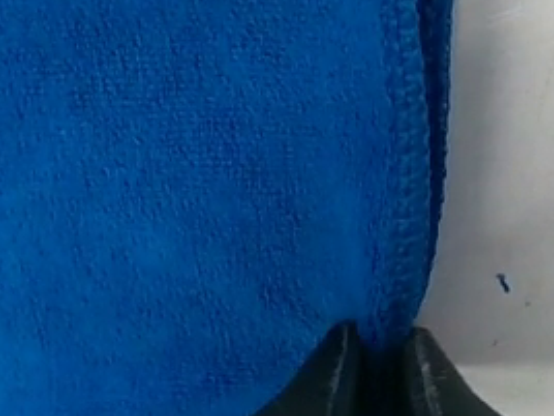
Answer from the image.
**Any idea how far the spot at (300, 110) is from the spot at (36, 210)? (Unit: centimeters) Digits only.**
5.5

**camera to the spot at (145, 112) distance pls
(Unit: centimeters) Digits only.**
13.7

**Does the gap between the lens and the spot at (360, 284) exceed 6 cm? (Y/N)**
Y

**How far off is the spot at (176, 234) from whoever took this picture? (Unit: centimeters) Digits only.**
14.7

